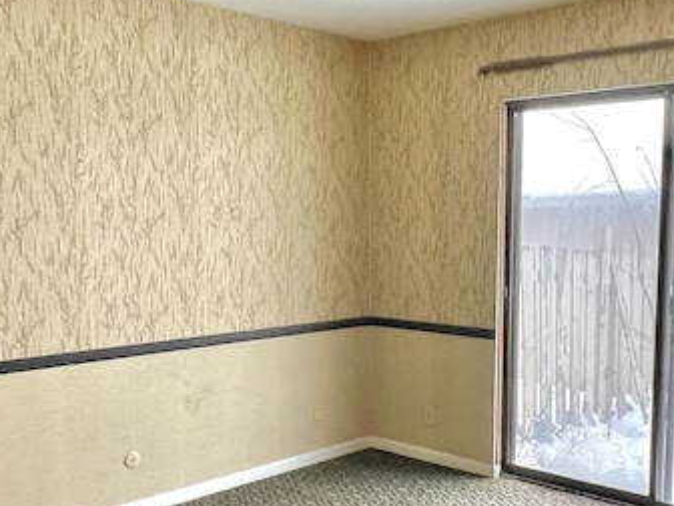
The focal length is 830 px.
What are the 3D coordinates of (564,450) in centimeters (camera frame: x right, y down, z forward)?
(124, 107, 439)

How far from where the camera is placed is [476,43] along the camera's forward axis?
183 inches

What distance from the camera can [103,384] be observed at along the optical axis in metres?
3.91

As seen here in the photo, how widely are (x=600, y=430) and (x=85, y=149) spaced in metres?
2.90

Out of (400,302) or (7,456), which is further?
(400,302)

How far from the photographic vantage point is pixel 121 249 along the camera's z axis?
13.1ft

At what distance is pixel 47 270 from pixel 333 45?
2204mm

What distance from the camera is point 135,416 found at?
4033 millimetres

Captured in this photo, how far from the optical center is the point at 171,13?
4.19 m

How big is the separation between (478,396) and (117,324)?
2.03 metres

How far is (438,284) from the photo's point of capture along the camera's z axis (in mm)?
4841

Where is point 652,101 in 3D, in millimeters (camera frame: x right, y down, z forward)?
(1518, -722, 4010)

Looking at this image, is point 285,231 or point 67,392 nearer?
point 67,392

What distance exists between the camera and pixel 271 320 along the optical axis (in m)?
4.65

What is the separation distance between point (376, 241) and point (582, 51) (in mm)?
1658

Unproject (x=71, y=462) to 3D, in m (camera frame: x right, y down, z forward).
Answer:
(-1.22, 0.97, 3.78)

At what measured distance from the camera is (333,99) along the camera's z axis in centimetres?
498

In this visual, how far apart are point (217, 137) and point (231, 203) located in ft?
1.14

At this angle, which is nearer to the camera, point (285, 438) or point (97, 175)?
point (97, 175)

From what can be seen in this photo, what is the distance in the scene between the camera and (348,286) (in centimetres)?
506

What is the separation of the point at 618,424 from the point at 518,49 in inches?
79.8
